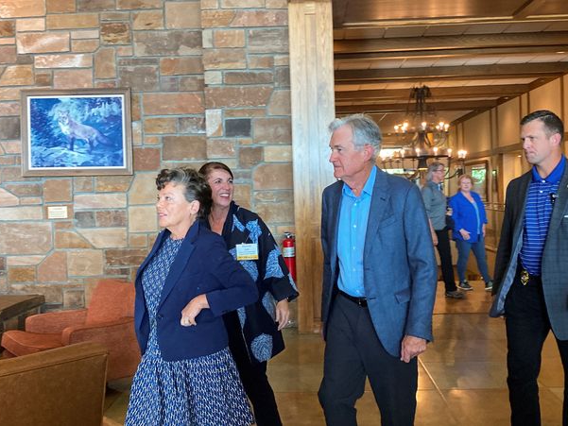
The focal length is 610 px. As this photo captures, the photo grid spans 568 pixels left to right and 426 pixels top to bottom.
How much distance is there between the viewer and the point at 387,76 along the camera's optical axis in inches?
420

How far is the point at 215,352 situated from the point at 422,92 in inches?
377

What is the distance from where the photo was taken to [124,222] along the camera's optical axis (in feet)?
19.1

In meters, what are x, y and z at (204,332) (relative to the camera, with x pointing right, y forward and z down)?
(-0.29, 2.27, 0.44)

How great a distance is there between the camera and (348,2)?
6028mm

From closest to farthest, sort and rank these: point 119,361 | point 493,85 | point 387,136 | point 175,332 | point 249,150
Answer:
point 175,332, point 119,361, point 249,150, point 493,85, point 387,136

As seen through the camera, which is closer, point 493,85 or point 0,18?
point 0,18

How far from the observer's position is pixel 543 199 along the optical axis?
260 cm

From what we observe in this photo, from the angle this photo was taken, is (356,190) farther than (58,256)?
No

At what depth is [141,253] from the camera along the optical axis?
230 inches

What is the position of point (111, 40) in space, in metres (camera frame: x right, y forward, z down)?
(-1.62, 5.79, -1.62)

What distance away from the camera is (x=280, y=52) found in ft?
17.9

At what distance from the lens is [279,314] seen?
118 inches

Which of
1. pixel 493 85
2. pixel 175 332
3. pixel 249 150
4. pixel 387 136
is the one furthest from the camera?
pixel 387 136

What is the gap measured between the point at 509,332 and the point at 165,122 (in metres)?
3.97

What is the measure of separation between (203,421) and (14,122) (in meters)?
4.64

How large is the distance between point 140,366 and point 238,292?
455mm

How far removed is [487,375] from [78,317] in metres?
3.03

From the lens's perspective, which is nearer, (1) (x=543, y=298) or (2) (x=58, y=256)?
(1) (x=543, y=298)

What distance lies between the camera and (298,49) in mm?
5291

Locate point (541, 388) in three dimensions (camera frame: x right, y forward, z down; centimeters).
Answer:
(166, 382, 113)

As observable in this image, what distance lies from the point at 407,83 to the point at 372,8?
18.5ft

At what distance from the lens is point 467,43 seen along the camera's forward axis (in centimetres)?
859
